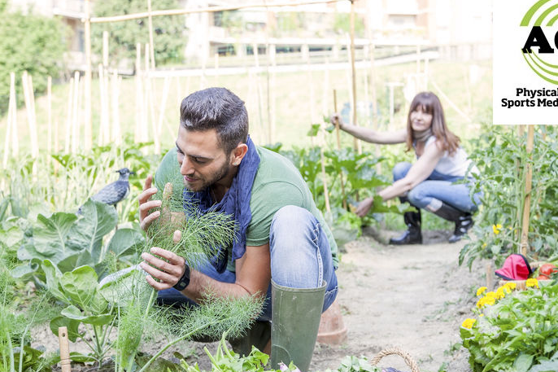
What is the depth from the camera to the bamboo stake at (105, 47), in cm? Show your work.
Opposite edges: (105, 30), (105, 68)
Actual span across the view ≈ 33.8 cm
Apparent span = 68 - 30 = 38 px
Focal length ≈ 660 px
Depth = focal length × actual span / apparent span = 660 × 33.8 / 38 = 587.1 cm
